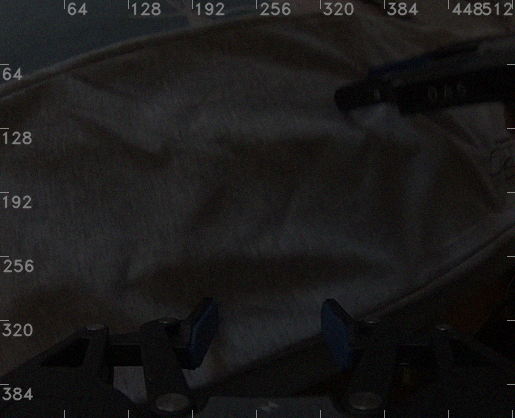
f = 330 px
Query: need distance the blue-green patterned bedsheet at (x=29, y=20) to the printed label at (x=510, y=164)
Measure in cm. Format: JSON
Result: {"value_cm": 50.5}
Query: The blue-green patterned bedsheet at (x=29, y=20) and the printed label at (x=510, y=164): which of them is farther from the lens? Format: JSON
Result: {"value": "printed label"}
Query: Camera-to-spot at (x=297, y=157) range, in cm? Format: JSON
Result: {"value_cm": 20.9}
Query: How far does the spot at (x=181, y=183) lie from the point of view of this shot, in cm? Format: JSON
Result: {"value_cm": 18.3}
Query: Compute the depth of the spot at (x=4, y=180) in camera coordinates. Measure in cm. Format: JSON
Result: {"value_cm": 15.5}
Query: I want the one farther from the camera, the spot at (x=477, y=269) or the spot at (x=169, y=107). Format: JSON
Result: {"value": "spot at (x=477, y=269)"}
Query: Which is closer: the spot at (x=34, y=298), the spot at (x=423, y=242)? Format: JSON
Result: {"value": "spot at (x=34, y=298)"}
